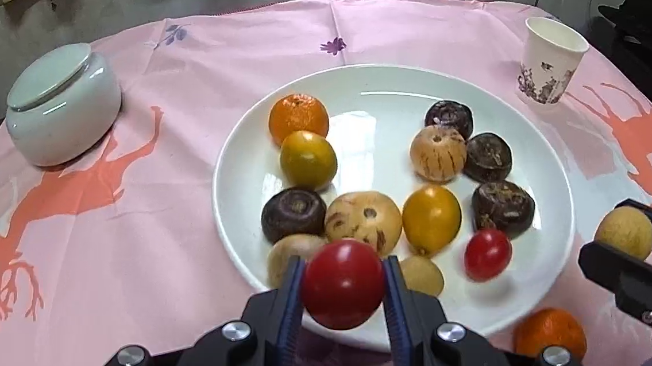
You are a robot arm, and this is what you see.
Query: When resizing the outline of the paper cup at [554, 50] to match the red cherry tomato at [343, 286], would a scale factor above 1 be an error? Format: JSON
Result: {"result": "yes"}
Query: Would it be wrong to call the red cherry tomato at [343, 286] the smaller one compared with the paper cup at [554, 50]? Format: JSON
Result: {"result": "no"}
Query: To get the paper cup at [554, 50] sliding away from the red cherry tomato at [343, 286], which side of it do I hit, right or left, camera view? Format: JSON
Result: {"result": "left"}
